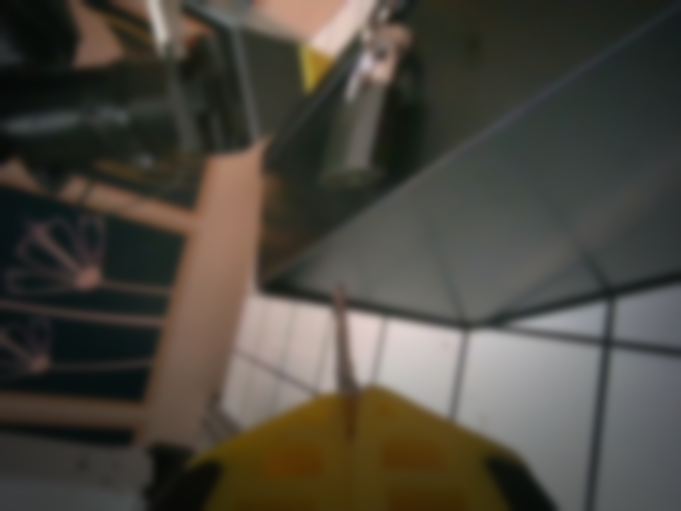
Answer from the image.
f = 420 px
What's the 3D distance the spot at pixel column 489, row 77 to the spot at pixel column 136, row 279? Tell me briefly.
730 mm or so.

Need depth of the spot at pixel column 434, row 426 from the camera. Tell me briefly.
It's roughly 73 mm from the lens.

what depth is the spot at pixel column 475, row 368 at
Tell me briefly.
Maybe 299 mm.

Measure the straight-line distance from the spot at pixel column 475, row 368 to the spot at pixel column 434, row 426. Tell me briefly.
Somewhere around 244 mm.

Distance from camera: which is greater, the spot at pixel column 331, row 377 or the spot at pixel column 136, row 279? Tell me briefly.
The spot at pixel column 136, row 279 is deeper.

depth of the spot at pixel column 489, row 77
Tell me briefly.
Roughly 111 mm.

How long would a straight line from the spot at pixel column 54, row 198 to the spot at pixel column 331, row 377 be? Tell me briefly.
The distance is about 545 mm.

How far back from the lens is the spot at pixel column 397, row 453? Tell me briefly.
The spot at pixel column 397, row 453 sits about 69 mm away.

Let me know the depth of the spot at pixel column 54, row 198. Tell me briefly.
Depth: 665 mm.

